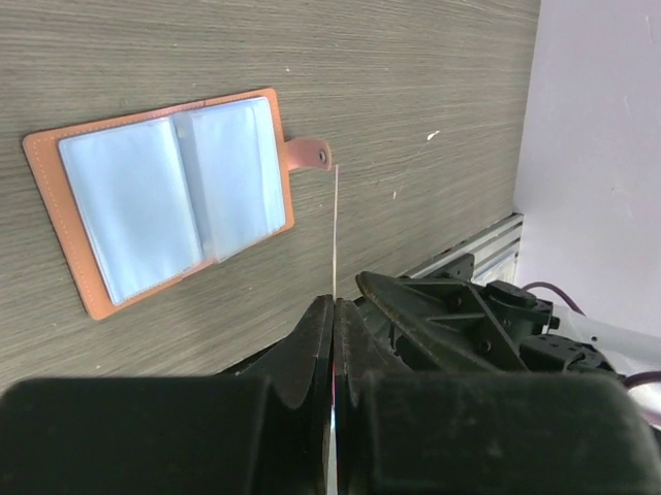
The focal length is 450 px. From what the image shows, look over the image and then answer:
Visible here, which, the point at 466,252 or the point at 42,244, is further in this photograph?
the point at 466,252

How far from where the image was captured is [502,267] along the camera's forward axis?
2.463ft

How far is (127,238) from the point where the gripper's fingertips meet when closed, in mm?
158

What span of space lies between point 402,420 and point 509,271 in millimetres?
816

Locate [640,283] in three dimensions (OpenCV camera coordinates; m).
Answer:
(0.484, 0.056, 0.679)

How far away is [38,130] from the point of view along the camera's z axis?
0.215 m

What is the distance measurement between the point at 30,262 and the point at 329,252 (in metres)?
0.234

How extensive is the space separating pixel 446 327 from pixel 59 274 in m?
0.206

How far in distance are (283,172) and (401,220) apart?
0.189 meters

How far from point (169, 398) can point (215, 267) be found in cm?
28.7

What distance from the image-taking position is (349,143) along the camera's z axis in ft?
1.274

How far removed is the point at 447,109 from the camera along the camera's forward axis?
0.504m

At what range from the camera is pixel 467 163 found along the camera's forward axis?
0.573 m

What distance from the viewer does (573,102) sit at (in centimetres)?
66.6

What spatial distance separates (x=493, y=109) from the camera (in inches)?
23.49

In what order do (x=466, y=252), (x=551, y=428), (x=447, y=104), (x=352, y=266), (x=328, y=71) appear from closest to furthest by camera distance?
(x=551, y=428), (x=328, y=71), (x=352, y=266), (x=447, y=104), (x=466, y=252)

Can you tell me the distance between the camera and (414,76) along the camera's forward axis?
1.444 ft

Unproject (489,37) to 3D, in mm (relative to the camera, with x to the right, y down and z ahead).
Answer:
(194, -257, 538)

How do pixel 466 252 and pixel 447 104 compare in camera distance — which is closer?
pixel 447 104

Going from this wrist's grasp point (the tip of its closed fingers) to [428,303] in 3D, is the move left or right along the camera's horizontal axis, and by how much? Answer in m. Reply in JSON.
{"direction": "right", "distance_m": 0.053}

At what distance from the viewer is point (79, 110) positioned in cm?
22.6

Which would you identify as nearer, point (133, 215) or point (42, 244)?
point (42, 244)

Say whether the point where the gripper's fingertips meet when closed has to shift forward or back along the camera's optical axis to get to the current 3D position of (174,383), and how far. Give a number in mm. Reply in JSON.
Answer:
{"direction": "back", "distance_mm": 115}

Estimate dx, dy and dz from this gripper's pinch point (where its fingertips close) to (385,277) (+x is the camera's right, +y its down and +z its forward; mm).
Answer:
(29, -3, 79)

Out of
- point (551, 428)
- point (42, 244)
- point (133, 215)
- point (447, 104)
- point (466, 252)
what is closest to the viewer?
point (551, 428)

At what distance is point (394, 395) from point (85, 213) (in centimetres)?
24.2

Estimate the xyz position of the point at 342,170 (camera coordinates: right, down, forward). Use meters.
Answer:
(0.011, -0.067, 0.391)
